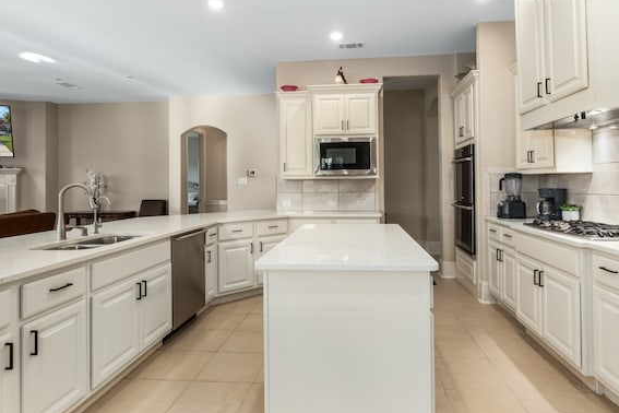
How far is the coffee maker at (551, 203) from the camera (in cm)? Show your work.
Opposite edges: (551, 187), (551, 219)
Real size ≈ 27.5 cm
Apparent size = 219 - 187 = 32 px
Focal length ≈ 350 px
Depth = focal length · real size / apparent size = 350 · 27.5 / 32 = 300.8 cm
